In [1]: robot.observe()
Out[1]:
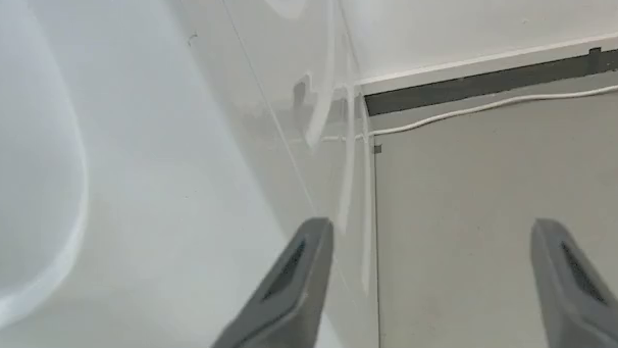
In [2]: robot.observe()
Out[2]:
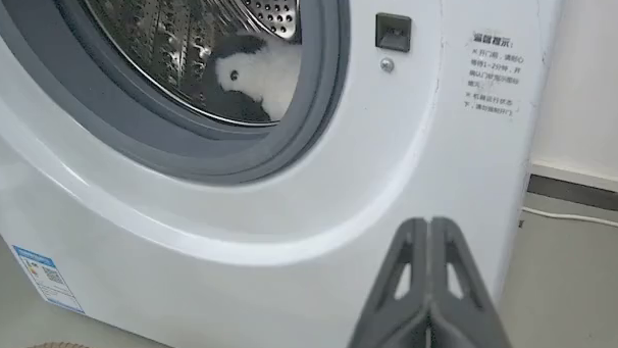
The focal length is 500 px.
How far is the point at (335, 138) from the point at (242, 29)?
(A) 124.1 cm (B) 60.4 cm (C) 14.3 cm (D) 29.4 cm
(D) 29.4 cm
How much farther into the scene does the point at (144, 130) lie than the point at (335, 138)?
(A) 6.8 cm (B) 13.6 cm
(B) 13.6 cm
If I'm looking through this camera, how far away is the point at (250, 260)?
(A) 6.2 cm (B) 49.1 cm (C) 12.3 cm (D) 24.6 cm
(B) 49.1 cm
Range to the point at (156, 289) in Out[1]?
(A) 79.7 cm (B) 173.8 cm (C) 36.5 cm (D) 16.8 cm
(C) 36.5 cm
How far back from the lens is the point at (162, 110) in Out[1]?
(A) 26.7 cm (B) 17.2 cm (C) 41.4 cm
(A) 26.7 cm
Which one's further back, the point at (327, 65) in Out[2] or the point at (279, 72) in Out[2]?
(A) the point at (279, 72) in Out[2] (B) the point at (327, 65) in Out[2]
(A) the point at (279, 72) in Out[2]
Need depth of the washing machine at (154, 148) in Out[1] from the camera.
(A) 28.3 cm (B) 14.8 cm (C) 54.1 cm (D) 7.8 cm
(A) 28.3 cm
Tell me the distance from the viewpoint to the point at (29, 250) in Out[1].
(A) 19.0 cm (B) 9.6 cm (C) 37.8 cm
(C) 37.8 cm
